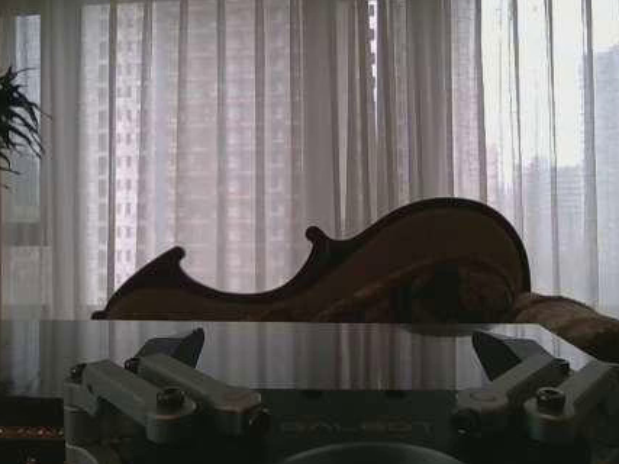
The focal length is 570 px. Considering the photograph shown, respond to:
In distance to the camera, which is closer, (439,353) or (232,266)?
(439,353)

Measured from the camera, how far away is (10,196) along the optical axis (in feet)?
9.743

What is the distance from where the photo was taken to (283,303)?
2165 millimetres

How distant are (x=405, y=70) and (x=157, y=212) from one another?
4.688 ft

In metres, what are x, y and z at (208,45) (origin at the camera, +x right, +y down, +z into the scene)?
(-0.514, -0.946, 2.839)

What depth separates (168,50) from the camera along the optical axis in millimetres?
2857

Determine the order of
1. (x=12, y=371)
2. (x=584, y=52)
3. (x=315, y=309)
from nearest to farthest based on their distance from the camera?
(x=12, y=371) → (x=315, y=309) → (x=584, y=52)

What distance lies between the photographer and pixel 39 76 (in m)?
2.927

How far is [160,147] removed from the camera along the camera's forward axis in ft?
9.382

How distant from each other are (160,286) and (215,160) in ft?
2.745

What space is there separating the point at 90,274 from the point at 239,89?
3.968ft

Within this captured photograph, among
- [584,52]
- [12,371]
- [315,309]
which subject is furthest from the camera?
[584,52]

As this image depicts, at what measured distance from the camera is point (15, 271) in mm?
2970

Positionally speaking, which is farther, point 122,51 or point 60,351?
point 122,51

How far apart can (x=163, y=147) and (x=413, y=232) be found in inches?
55.88

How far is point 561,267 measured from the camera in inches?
106.15

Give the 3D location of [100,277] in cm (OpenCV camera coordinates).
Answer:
(-105.8, 23.0, 288.8)

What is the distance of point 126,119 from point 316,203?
41.89 inches

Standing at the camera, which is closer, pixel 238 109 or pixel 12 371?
pixel 12 371

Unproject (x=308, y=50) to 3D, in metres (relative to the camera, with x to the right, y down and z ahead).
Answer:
(-0.007, -0.911, 2.800)

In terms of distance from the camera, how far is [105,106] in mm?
2889

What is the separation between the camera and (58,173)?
114.83 inches

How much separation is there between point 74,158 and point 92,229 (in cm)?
38.0
